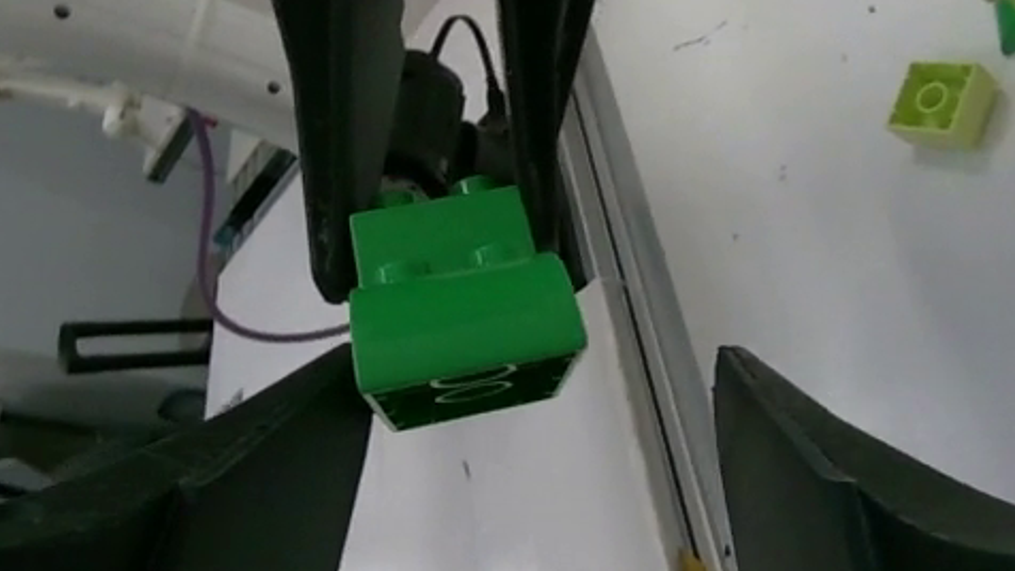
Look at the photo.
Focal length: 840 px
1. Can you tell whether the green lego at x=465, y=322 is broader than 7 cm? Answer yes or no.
no
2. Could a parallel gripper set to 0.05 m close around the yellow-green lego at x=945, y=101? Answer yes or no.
yes
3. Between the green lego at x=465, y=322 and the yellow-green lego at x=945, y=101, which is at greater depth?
the yellow-green lego
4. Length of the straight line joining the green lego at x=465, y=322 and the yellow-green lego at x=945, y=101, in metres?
0.289 m
